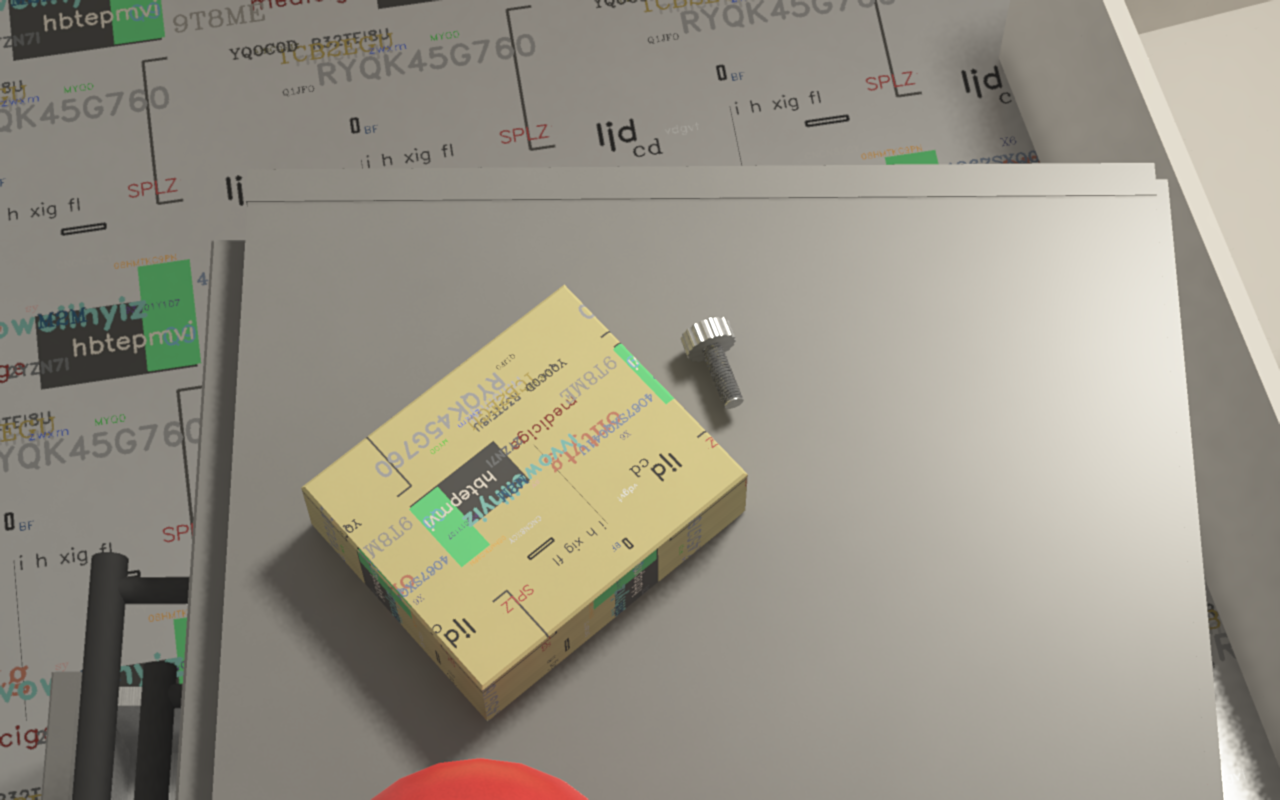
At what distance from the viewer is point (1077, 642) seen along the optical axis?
77.6cm

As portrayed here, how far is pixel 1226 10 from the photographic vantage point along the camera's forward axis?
1411mm

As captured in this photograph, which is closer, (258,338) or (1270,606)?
(258,338)

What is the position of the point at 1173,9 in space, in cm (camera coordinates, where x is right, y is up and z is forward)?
(25.6, 18.7, 139.5)

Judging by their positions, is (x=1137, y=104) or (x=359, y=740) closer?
(x=359, y=740)

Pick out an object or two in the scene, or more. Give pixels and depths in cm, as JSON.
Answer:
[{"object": "bolt", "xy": [712, 350], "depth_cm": 80.3}]

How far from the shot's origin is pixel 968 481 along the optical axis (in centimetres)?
79.6

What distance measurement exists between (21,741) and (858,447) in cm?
58.5

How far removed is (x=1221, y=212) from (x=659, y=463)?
66.2cm

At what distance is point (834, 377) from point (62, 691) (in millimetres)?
484

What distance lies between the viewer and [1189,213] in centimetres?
118.0

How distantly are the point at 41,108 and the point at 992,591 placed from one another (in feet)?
2.46

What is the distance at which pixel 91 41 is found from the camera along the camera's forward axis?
4.638 feet

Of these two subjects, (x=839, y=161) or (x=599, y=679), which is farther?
(x=839, y=161)

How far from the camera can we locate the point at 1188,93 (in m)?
1.39

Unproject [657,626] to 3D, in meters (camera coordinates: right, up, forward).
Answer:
(0.005, -0.061, 0.779)

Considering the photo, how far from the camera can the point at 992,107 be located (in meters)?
1.40

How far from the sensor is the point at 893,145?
4.548 ft
